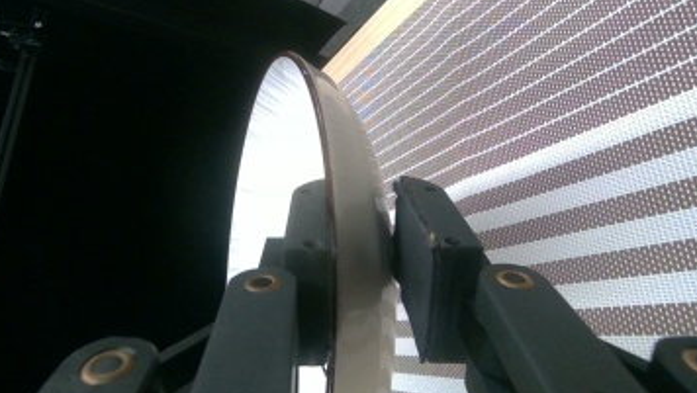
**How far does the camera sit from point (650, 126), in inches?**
About 7 in.

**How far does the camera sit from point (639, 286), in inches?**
About 7 in.

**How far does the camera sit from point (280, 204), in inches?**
About 8 in.

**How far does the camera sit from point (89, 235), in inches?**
About 44 in.

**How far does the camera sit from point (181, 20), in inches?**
About 49 in.

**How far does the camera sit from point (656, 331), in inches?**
About 7 in.

